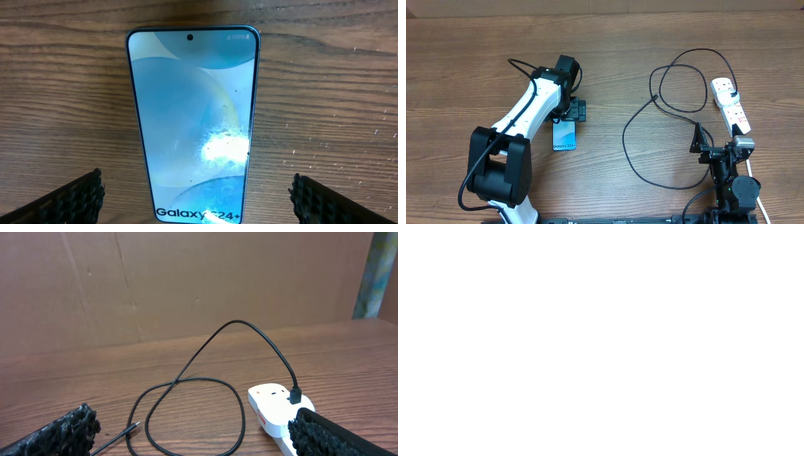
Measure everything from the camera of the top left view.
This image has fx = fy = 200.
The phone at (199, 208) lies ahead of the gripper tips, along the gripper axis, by 1.7 inches.
